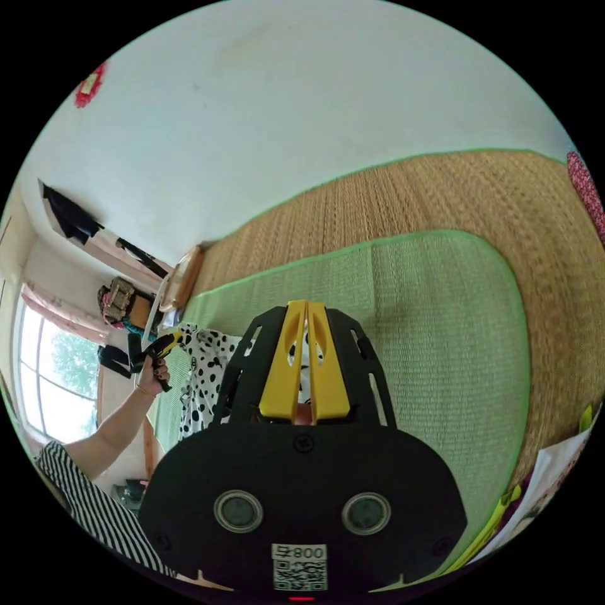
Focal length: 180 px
The real-world distance between the spot at 178,416 and the spot at 184,409 is approximately 9.7 cm.
The camera's distance to the spot at 166,191 comes out to 48.8 cm.
From the viewpoint of this photo, the spot at 304,460 is 4.0 cm away.
The distance separating the spot at 360,158 and the spot at 304,460 is roughly 56.7 cm.
The spot at 324,204 lies at roughly 40.6 cm from the camera.
Of the spot at 432,431 and the spot at 184,409, the lower depth value goes to the spot at 432,431.
Measured from the camera, the spot at 360,158 is 35.8 cm away.
